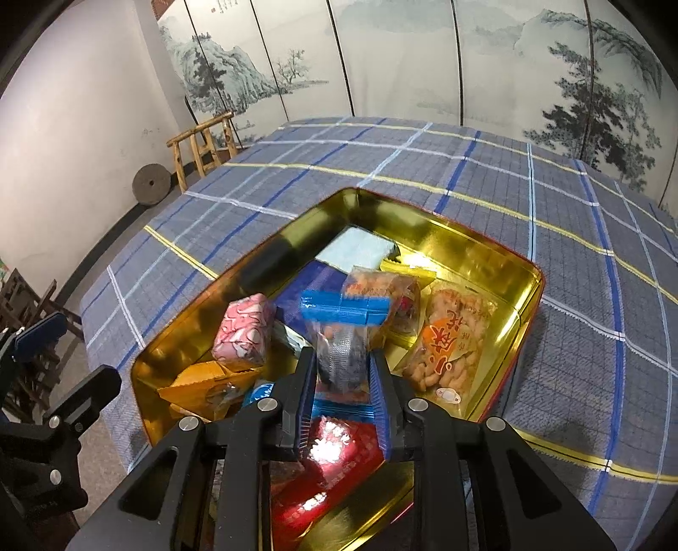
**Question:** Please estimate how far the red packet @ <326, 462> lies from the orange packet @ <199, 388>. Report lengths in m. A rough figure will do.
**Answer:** A straight line from the red packet @ <326, 462> to the orange packet @ <199, 388> would be 0.08 m long.

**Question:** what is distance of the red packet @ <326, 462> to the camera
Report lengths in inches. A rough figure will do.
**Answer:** The depth of the red packet @ <326, 462> is 5 in.

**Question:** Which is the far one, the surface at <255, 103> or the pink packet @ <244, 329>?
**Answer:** Ranking the surface at <255, 103> and the pink packet @ <244, 329> by depth, the farther comes out as the surface at <255, 103>.

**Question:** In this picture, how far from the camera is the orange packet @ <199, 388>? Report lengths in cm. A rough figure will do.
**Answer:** In camera coordinates, the orange packet @ <199, 388> has a depth of 13 cm.

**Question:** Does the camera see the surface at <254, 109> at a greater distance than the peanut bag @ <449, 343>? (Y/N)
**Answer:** Y

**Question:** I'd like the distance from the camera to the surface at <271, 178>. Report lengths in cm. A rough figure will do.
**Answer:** The surface at <271, 178> sits 37 cm from the camera.

